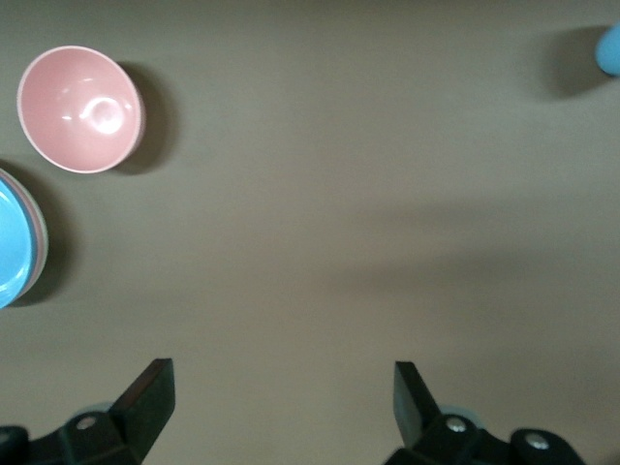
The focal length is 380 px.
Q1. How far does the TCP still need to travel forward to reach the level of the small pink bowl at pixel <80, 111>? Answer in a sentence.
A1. The forward distance from the fingertips along the gripper's pointing direction to the small pink bowl at pixel <80, 111> is 31.0cm.

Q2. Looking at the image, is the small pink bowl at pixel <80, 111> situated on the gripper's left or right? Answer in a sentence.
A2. In this image, the small pink bowl at pixel <80, 111> sits on the gripper's left.

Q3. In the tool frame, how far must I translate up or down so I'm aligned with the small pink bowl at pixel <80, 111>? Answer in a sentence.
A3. In the end effector's frame, the vertical correction needed to align with the small pink bowl at pixel <80, 111> is 17.3cm up.

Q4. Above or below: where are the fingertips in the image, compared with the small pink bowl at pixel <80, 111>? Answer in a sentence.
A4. The fingertips appear below the small pink bowl at pixel <80, 111> in the image.

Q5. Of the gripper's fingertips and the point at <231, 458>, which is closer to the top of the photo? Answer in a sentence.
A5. The gripper's fingertips are nearer the top of the photo than the point at <231, 458>.

